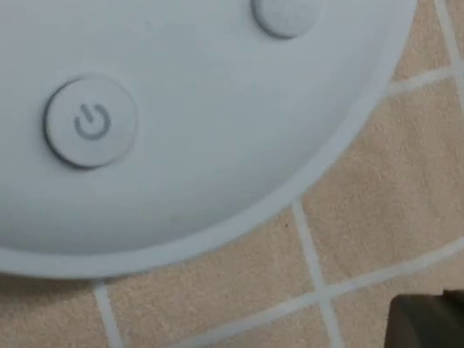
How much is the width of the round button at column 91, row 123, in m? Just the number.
0.015
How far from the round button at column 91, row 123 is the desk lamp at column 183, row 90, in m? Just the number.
0.017
